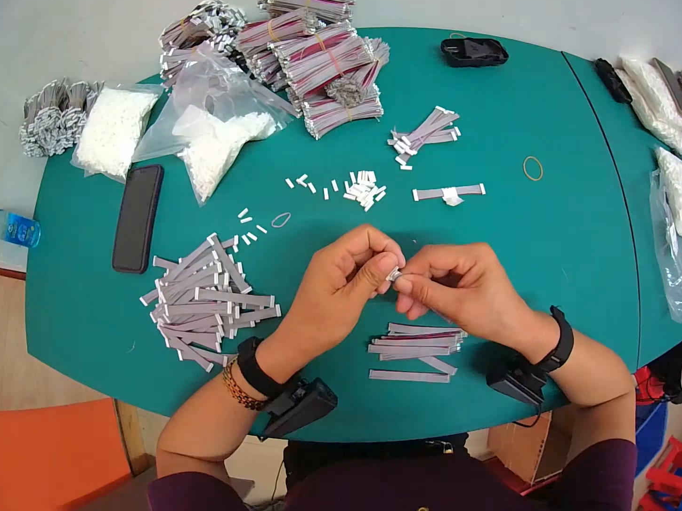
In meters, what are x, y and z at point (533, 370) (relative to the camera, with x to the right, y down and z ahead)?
(0.179, 0.109, 0.211)

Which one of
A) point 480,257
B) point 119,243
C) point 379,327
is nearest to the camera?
point 480,257

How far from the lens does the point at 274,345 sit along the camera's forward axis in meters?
0.223

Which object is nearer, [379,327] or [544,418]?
[379,327]

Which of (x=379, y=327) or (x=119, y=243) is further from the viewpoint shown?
(x=119, y=243)

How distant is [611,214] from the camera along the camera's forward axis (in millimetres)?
287

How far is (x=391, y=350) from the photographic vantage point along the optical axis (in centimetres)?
28.7

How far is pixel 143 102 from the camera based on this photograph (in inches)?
13.14

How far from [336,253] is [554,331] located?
0.671ft

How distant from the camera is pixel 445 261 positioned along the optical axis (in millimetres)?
214

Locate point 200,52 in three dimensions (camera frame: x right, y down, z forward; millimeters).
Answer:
(-166, -236, 247)

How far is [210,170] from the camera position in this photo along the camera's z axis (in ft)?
1.022

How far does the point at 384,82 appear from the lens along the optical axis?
34.5 centimetres

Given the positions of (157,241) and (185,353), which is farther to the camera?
(157,241)

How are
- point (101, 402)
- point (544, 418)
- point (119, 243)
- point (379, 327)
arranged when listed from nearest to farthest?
point (379, 327) < point (119, 243) < point (544, 418) < point (101, 402)

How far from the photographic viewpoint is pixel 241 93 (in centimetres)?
29.4

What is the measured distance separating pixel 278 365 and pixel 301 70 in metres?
0.290

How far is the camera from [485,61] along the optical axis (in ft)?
1.076

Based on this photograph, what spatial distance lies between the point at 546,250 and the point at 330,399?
0.296 meters

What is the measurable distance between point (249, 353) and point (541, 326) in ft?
0.827

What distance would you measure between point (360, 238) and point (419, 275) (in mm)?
56

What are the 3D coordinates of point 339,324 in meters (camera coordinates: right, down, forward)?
(-0.001, 0.053, 0.216)

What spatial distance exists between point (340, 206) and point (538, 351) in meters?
0.255
